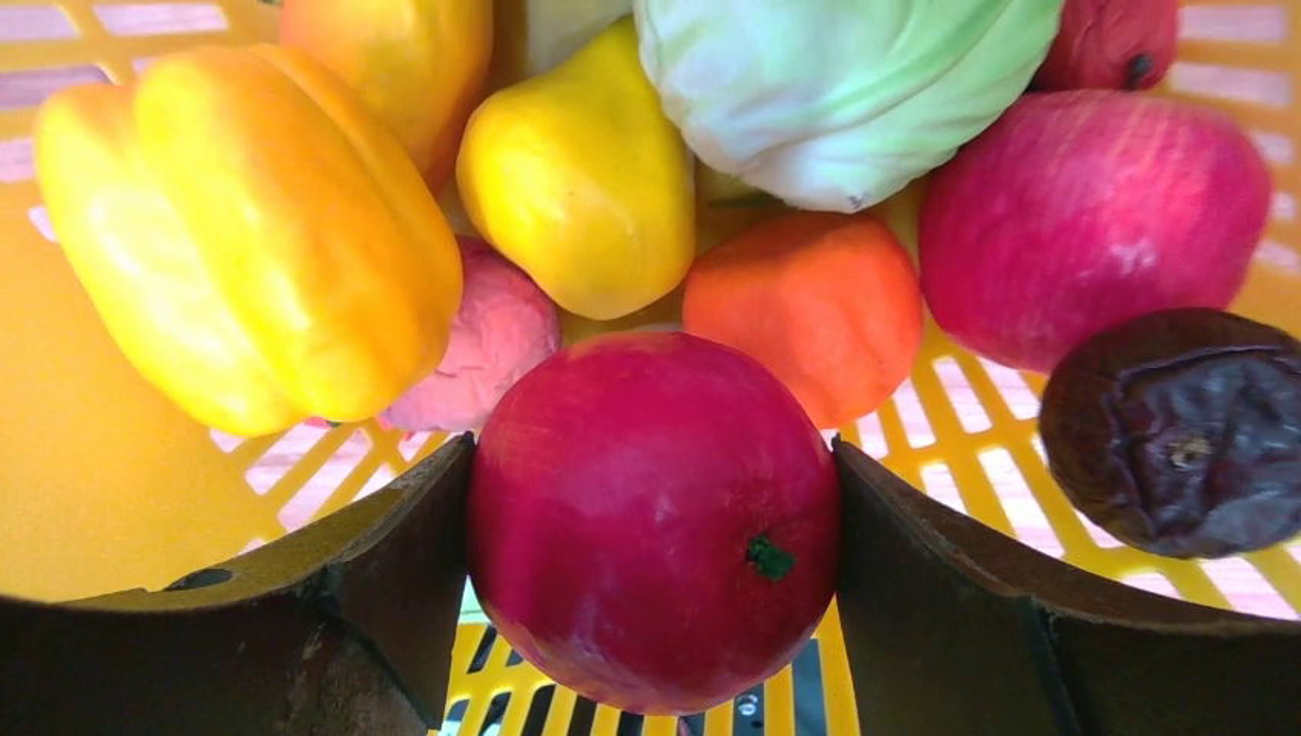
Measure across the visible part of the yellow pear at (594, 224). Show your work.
Actual span ≈ 7.0 cm
Edges: (532, 77), (631, 311)
Span in pixels = √((631 − 532)² + (311 − 77)²) = 254 px
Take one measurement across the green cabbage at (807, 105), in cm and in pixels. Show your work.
Actual span ≈ 7.8 cm
Edges: (663, 105), (1008, 105)
Span in pixels = 1008 − 663 = 345 px
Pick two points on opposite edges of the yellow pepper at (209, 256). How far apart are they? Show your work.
Actual span ≈ 7.5 cm
Edges: (101, 318), (401, 148)
Span in pixels = √((401 − 101)² + (318 − 148)²) = 345 px
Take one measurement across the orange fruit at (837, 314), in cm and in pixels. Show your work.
Actual span ≈ 6.2 cm
Edges: (732, 239), (910, 367)
Span in pixels = √((910 − 732)² + (367 − 239)²) = 219 px
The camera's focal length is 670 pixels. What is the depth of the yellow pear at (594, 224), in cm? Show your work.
Depth = focal length × actual span ÷ span in pixels = 670 × 7.0 ÷ 254 = 18.5 cm
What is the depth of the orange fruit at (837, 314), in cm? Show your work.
Depth = focal length × actual span ÷ span in pixels = 670 × 6.2 ÷ 219 = 19.0 cm
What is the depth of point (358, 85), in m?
0.169
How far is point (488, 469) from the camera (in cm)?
12.0
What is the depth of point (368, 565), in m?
0.084
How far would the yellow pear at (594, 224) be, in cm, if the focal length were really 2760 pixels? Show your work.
Depth = focal length × actual span ÷ span in pixels = 2760 × 7.0 ÷ 254 = 76.1 cm
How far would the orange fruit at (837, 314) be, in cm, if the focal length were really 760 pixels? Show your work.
Depth = focal length × actual span ÷ span in pixels = 760 × 6.2 ÷ 219 = 21.5 cm
